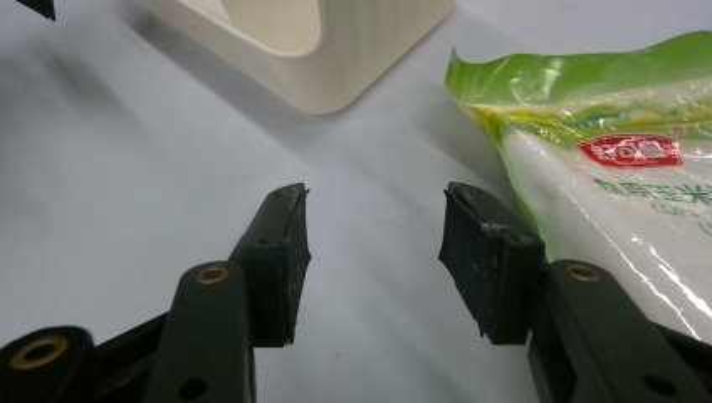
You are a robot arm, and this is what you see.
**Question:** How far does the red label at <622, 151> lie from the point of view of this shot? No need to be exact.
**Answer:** Roughly 15 centimetres.

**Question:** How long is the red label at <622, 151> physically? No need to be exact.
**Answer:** Roughly 4 centimetres.

